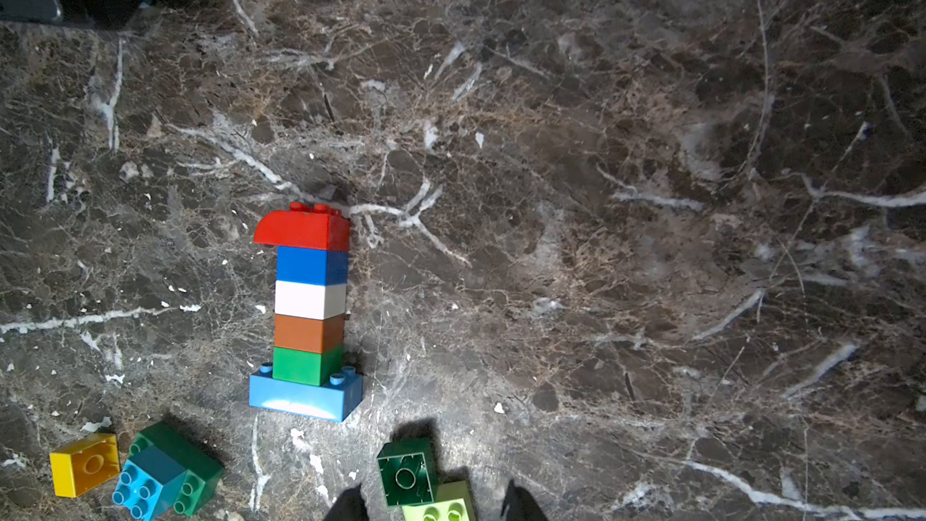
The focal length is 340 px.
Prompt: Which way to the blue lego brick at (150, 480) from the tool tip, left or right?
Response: left

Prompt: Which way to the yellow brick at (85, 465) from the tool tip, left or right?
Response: left

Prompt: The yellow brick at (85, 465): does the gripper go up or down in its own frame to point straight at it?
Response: down

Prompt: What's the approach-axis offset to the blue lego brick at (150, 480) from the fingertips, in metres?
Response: 0.096

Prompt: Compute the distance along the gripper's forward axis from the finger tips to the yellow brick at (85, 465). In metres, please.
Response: 0.119

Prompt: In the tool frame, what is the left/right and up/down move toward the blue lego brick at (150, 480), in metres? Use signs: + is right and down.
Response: [-0.193, 0.117]

